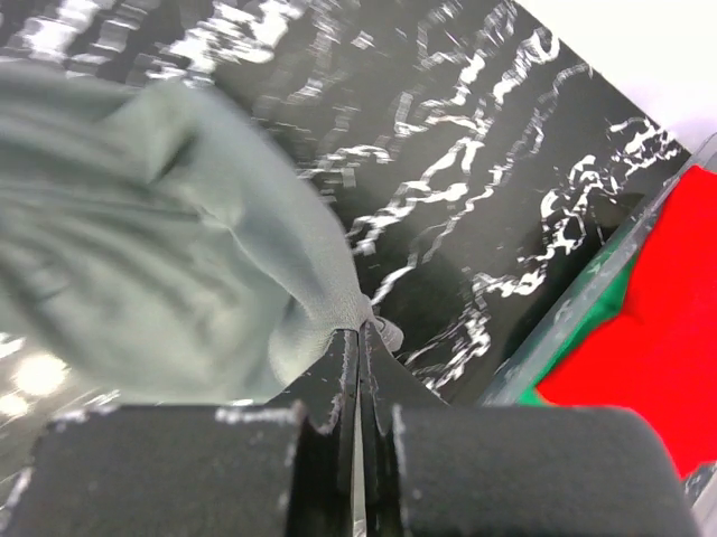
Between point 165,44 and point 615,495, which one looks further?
point 165,44

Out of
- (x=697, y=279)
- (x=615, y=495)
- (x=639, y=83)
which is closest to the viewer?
(x=615, y=495)

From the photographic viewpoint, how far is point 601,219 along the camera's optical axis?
40.9cm

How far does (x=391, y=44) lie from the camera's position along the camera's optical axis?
1.305 feet

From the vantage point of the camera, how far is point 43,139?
31.7 cm

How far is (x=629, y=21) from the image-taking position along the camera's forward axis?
14.40 inches

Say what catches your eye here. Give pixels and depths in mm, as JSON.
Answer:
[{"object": "green shirt", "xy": [610, 300], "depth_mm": 343}, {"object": "red shirt", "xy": [661, 323], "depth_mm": 315}]

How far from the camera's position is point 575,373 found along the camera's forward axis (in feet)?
1.124

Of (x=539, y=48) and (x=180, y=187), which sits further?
(x=539, y=48)

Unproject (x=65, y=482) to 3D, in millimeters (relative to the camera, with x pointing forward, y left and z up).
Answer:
(30, 21, -15)

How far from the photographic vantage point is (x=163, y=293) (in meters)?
0.337

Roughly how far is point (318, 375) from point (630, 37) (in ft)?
1.423

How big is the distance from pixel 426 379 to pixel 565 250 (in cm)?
17.5

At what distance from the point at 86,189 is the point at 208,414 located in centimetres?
36.4

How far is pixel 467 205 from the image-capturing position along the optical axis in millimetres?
396

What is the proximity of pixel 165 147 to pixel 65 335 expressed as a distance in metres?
0.164

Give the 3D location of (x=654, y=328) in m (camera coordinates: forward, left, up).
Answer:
(0.316, -0.212, -0.040)

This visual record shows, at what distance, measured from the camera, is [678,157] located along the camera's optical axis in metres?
0.421
